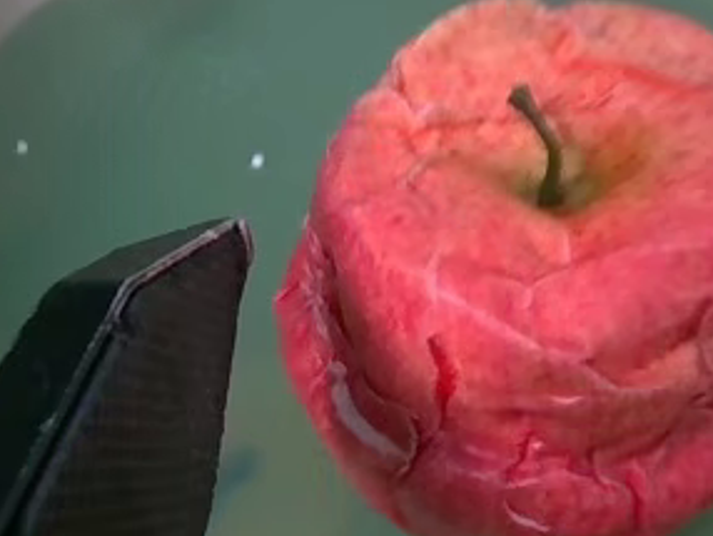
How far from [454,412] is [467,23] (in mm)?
51

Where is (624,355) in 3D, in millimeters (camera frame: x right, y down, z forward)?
(30, 10, 107)

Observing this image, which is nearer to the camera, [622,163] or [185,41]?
[622,163]

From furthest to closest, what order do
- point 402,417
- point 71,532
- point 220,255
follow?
point 402,417 → point 220,255 → point 71,532

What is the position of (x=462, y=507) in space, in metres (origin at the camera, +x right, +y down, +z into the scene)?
(0.013, 0.029, 0.123)

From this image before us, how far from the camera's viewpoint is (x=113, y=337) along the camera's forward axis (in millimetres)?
73

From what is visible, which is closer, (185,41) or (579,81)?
(579,81)

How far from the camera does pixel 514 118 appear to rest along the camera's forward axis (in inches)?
4.80

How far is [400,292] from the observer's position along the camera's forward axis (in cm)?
11.0

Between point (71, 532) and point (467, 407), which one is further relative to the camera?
point (467, 407)

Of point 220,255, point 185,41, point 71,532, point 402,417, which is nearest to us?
point 71,532

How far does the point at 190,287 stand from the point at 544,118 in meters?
0.053

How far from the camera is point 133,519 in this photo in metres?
0.073

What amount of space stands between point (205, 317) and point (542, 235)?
0.131ft

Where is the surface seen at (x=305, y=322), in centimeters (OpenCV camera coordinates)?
(-0.6, 0.7, 13.5)

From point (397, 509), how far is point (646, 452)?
3.3 centimetres

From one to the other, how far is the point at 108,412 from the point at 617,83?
0.254ft

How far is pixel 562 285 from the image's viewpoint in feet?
0.352

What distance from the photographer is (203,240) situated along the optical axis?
9.3 centimetres

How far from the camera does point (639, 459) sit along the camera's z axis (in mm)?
118

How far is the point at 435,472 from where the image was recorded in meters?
0.121

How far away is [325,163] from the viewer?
4.93 inches
